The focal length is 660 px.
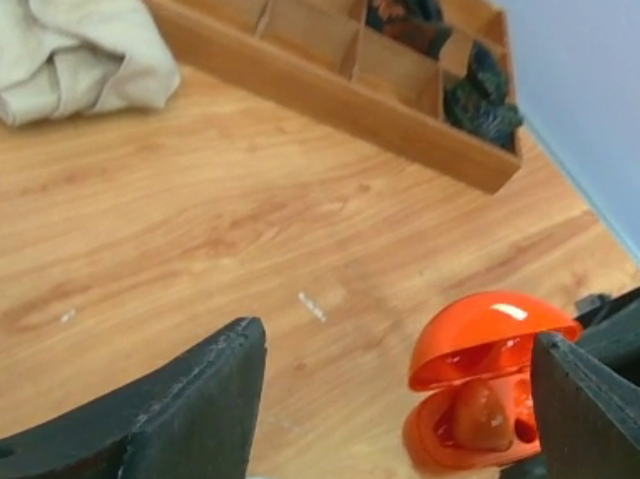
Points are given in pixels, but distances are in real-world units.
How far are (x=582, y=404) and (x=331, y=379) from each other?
1.132 ft

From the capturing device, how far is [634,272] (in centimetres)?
65.2

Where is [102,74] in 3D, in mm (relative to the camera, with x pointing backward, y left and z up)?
(-443, 139, 107)

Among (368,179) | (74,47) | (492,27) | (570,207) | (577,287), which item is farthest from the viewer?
(492,27)

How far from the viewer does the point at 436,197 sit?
0.587 meters

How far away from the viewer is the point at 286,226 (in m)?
0.496

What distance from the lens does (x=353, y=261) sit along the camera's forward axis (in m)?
0.504

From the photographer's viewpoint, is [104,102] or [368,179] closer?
[104,102]

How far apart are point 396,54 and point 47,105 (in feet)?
1.029

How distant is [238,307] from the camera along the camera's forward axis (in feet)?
1.442

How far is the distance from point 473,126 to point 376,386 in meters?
0.267

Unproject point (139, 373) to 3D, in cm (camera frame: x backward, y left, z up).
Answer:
(-39.0, 10.3, -7.8)

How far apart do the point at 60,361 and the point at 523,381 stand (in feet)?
0.953

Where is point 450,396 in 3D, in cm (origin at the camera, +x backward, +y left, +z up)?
(-16.0, -3.3, -3.9)

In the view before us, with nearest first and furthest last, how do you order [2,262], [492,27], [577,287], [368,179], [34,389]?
[34,389] < [2,262] < [368,179] < [577,287] < [492,27]

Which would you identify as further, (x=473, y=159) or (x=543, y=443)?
(x=473, y=159)

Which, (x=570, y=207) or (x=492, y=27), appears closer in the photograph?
(x=570, y=207)

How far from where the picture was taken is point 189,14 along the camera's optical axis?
1.671 ft

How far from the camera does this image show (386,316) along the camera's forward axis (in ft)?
1.596

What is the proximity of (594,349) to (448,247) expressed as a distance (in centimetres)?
38.0

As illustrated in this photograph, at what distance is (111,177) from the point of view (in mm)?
458

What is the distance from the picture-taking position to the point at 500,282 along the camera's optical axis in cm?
55.8

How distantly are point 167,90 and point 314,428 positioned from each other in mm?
258
